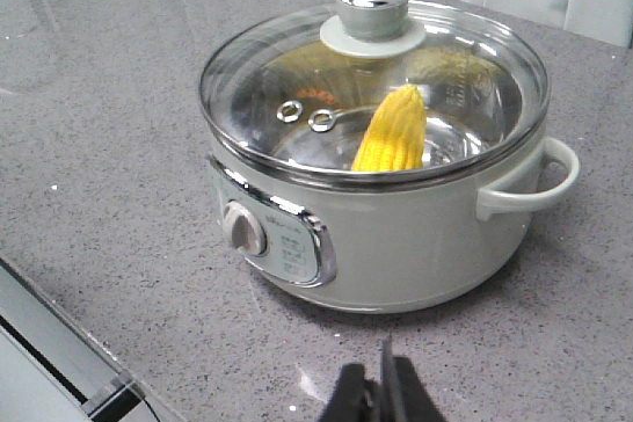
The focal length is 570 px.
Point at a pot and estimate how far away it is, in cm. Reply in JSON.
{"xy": [356, 241], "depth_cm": 34.7}
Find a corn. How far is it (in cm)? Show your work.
Location: (392, 145)
Edge pixels: (368, 126), (424, 131)
Span in the image = √((424 − 368)² + (131 − 126)²) = 56 px
True span ≈ 4.3 cm
Distance from the camera = focal length × true span / span in the image = 570 × 4.3 / 56 = 43.8 cm
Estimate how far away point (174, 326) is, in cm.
42.9
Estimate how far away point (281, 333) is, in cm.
42.0
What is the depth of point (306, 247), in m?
0.352
